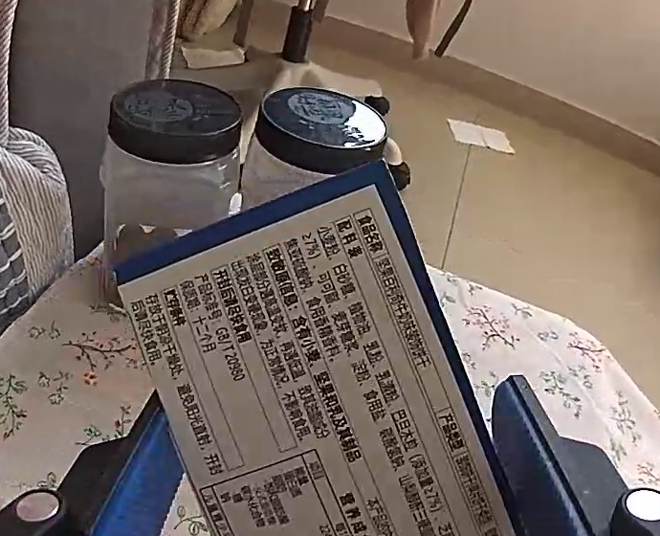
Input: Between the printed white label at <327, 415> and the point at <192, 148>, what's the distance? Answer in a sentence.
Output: The distance is about 11.4 inches.
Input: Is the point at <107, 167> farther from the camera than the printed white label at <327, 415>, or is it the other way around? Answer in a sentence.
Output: It's the point at <107, 167>.
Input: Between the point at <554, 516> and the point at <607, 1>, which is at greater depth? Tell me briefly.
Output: Probably the point at <607, 1>.
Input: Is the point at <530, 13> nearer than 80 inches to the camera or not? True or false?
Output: True.
